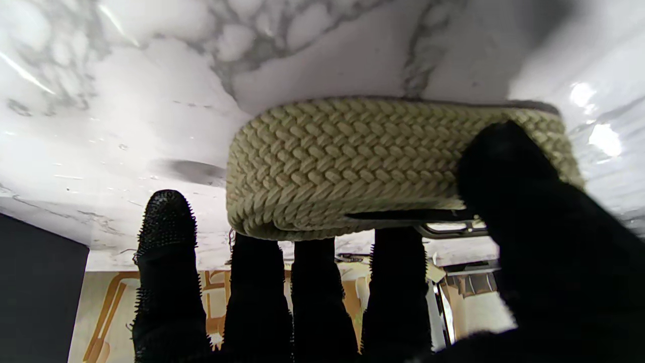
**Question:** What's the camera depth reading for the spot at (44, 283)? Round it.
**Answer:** About 19 centimeters.

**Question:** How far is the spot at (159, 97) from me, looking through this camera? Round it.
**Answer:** About 8 centimeters.

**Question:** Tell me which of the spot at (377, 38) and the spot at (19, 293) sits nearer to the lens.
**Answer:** The spot at (377, 38).

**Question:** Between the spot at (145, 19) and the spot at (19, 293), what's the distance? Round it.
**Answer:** About 21 centimeters.

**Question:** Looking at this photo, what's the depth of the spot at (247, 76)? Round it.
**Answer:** About 8 centimeters.

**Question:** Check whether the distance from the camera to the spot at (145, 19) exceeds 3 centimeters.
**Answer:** Yes.

